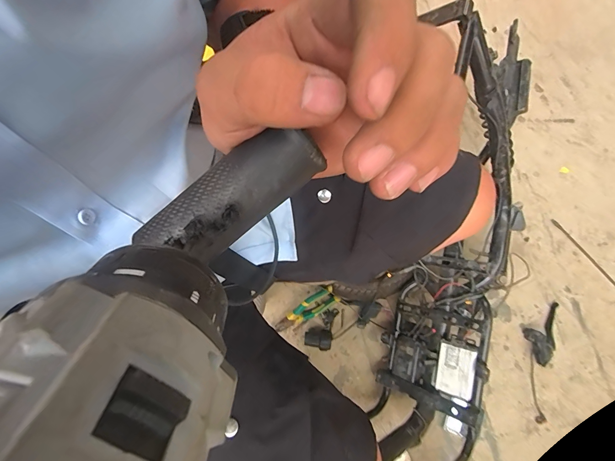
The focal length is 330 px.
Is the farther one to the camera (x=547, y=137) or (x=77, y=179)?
(x=547, y=137)

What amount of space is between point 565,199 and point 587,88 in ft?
1.338

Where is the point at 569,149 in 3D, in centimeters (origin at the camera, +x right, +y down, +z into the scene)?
(81.4, -25.2, 101.9)

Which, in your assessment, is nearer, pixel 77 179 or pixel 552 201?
pixel 77 179

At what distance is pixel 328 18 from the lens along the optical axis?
11.6 cm

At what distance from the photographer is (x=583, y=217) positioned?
95.2 centimetres

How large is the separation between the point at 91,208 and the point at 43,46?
106mm

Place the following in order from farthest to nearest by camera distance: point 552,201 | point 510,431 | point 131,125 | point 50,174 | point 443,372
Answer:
point 552,201, point 510,431, point 443,372, point 131,125, point 50,174

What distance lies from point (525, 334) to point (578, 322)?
0.145 metres

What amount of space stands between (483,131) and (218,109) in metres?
0.679

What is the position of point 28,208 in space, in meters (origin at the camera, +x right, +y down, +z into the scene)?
(-0.152, -0.012, 0.179)

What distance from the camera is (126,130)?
7.83 inches

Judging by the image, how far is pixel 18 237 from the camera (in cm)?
17.9

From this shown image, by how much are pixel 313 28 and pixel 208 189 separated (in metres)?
0.079

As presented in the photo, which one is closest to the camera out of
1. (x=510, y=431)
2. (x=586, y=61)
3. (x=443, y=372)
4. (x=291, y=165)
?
(x=291, y=165)

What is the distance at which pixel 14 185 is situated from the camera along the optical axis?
0.521 feet

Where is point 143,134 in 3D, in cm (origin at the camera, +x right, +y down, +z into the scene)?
(-10.7, -6.2, 21.4)

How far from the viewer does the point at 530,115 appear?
1.041 meters

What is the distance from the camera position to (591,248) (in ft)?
3.026

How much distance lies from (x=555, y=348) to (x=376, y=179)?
0.997 metres

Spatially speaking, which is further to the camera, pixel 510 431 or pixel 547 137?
pixel 547 137

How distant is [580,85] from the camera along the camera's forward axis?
41.81 inches

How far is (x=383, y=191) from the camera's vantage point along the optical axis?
12.1cm
